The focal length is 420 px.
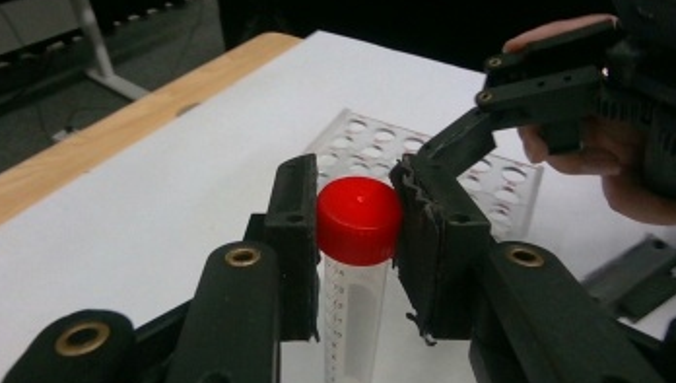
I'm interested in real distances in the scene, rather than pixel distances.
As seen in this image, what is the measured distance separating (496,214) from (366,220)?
20.0 cm

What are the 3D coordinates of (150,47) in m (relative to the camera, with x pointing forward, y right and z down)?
(1.967, -0.905, -0.694)

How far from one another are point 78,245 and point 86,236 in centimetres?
1.0

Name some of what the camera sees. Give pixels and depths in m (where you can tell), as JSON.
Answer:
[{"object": "clear plastic rack", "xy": [371, 150]}, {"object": "red cap", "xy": [360, 218], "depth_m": 0.092}, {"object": "clear tube", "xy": [350, 333]}]

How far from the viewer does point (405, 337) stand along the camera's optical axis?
0.916ft

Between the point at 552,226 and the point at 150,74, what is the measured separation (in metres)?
1.794

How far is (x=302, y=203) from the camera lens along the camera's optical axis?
0.271 ft

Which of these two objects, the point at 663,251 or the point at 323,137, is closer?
the point at 663,251

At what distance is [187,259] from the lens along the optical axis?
1.041ft

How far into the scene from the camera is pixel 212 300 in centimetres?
6.1

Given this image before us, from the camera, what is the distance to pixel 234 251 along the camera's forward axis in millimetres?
72

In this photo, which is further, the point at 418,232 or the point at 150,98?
the point at 150,98

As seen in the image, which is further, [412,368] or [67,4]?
[67,4]

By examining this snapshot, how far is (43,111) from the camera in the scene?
152.9 centimetres

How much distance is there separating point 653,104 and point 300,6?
55.40 inches

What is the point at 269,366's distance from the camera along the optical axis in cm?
5.1

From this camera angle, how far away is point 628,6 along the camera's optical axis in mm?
166

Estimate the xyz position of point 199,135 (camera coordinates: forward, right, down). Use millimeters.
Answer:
(433, -145, -59)
